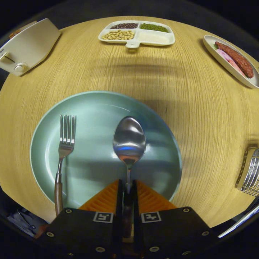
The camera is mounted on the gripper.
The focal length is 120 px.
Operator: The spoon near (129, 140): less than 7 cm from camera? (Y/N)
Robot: N
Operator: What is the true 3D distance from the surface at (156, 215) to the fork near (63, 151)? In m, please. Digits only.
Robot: 0.155
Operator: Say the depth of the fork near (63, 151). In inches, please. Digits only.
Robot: 6.1
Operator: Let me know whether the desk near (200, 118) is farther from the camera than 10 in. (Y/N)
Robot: N
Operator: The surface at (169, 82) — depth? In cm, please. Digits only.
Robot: 17.0
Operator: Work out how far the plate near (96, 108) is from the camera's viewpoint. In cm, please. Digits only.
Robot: 15.8
